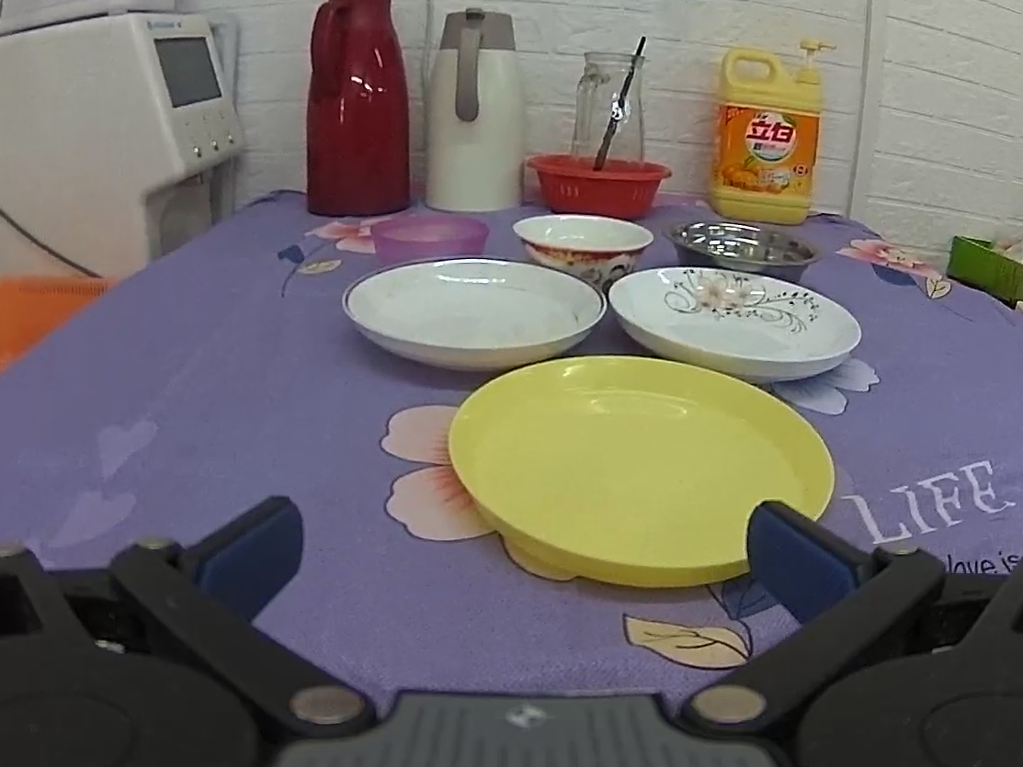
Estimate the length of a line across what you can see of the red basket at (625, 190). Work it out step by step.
True size ≈ 14.7 cm
Edges: (539, 181), (657, 192)
Apparent size = sqrt((657 - 539)^2 + (192 - 181)^2) = 119 px
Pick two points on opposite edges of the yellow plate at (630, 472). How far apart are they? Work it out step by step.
True size ≈ 17.4 cm
Edges: (448, 447), (829, 497)
Apparent size = sqrt((829 - 448)^2 + (497 - 447)^2) = 384 px
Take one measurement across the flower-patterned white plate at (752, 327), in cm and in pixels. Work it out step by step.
True size ≈ 17.2 cm
Edges: (612, 289), (850, 353)
Apparent size = sqrt((850 - 612)^2 + (353 - 289)^2) = 246 px
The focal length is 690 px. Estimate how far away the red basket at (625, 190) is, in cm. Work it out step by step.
Depth = focal length * true size / apparent size = 690 * 14.7 / 119 = 85.2 cm
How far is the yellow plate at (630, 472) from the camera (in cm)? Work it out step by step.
Depth = focal length * true size / apparent size = 690 * 17.4 / 384 = 31.3 cm
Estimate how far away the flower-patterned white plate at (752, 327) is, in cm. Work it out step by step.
Depth = focal length * true size / apparent size = 690 * 17.2 / 246 = 48.2 cm
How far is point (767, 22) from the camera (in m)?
0.900
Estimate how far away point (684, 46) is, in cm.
91.6
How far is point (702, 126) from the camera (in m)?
0.961
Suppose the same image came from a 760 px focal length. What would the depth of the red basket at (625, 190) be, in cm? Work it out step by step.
Depth = focal length * true size / apparent size = 760 * 14.7 / 119 = 93.9 cm
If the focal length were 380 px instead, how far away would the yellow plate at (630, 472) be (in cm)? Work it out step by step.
Depth = focal length * true size / apparent size = 380 * 17.4 / 384 = 17.2 cm
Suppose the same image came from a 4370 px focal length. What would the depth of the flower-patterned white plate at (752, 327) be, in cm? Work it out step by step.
Depth = focal length * true size / apparent size = 4370 * 17.2 / 246 = 305.5 cm
